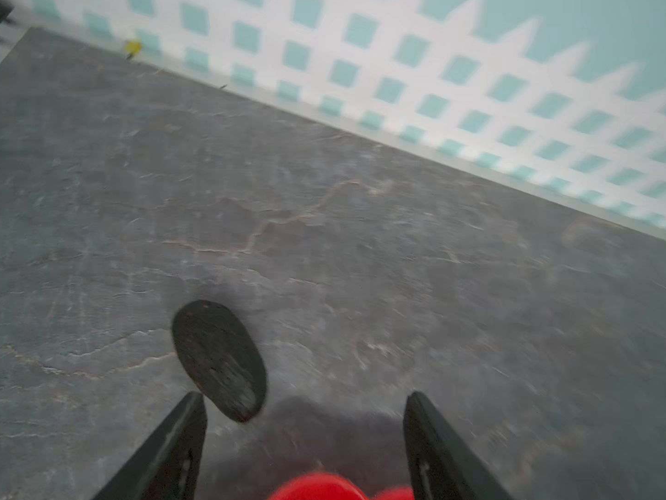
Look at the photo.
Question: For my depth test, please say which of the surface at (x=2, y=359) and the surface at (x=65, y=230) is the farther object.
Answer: the surface at (x=65, y=230)

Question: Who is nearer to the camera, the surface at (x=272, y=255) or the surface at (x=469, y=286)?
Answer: the surface at (x=272, y=255)

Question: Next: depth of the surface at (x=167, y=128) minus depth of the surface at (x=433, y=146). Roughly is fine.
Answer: -148 mm

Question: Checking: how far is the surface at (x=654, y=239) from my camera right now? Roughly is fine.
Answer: 522 mm

